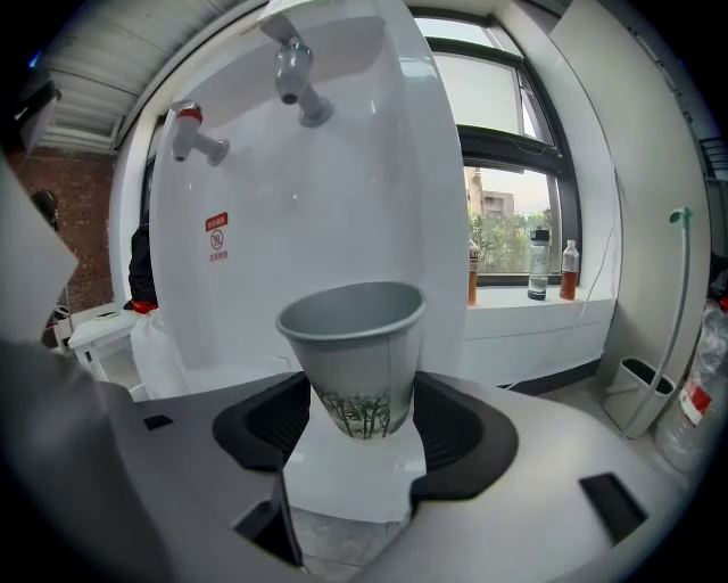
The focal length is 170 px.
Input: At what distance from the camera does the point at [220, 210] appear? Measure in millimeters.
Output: approx. 122 millimeters
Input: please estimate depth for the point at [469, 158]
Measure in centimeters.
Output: approx. 62.7 centimeters
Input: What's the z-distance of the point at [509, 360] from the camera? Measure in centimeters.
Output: approx. 43.0 centimeters
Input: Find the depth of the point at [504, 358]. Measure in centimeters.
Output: approx. 43.2 centimeters
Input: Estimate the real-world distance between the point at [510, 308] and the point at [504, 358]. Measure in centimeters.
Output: approx. 16.6 centimeters
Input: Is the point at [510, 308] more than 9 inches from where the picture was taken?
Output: yes
